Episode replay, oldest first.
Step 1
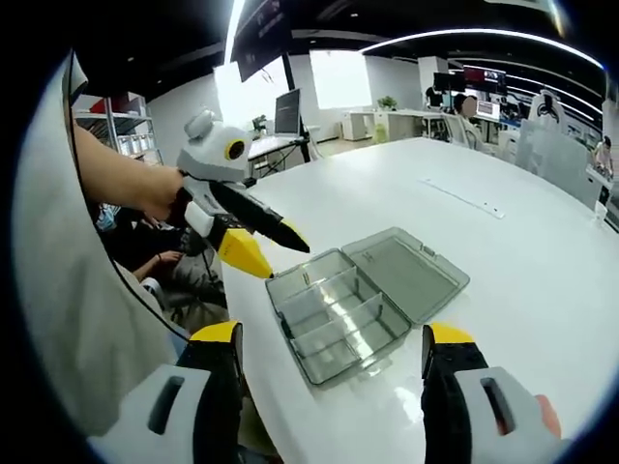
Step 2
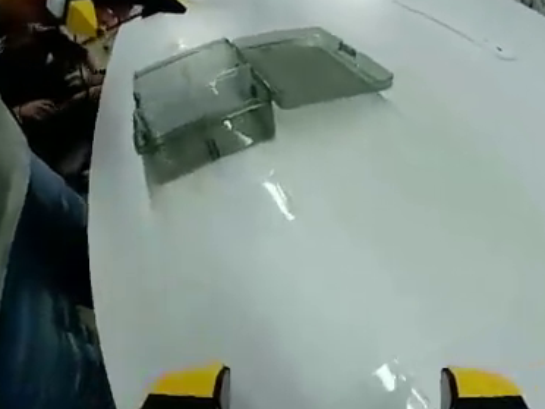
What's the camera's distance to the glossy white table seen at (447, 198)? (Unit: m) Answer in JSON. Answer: {"value_m": 0.204}
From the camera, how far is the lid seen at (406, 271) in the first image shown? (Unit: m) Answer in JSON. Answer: {"value_m": 0.278}
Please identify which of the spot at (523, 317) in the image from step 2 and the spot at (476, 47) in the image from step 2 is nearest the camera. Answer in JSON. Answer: {"value": "spot at (523, 317) in the image from step 2"}
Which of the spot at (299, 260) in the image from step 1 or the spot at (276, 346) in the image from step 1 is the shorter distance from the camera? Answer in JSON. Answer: {"value": "spot at (276, 346) in the image from step 1"}
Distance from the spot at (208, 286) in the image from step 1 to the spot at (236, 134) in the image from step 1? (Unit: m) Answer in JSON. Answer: {"value_m": 0.751}
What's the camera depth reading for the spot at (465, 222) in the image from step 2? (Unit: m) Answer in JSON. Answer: {"value_m": 0.190}
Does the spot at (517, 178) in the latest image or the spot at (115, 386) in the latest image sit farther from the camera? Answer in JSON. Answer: {"value": "spot at (517, 178) in the latest image"}
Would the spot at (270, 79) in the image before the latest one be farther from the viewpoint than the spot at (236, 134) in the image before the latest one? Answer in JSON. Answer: {"value": true}
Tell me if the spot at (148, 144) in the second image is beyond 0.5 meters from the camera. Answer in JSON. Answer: {"value": false}
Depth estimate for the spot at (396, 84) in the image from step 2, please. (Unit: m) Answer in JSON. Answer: {"value_m": 0.304}
